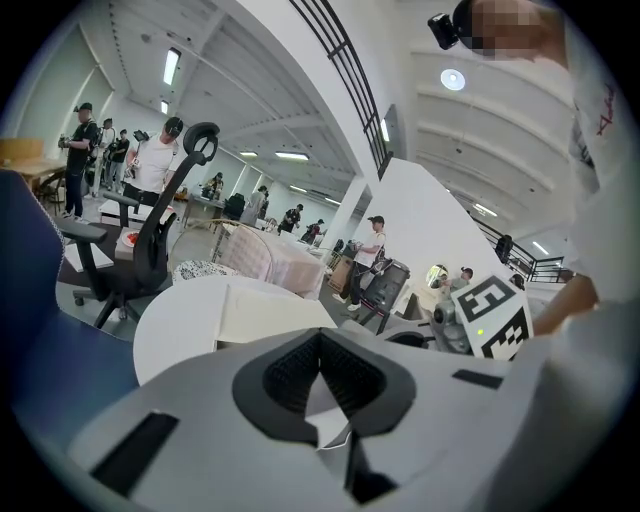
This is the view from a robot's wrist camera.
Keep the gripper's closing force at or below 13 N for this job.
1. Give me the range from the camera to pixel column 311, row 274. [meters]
1.24
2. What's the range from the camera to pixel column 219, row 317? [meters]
0.20
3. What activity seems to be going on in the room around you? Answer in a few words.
People collecting data with hand-held grippers
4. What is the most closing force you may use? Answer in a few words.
13 N
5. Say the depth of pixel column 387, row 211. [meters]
3.37
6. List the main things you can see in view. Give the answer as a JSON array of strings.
["black gripper jaws", "round white table", "black office chair", "blue chair", "people wearing caps", "black-and-white marker pattern", "ceiling lights", "black railing"]
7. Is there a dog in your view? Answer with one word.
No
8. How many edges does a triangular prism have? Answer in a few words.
Nine edges
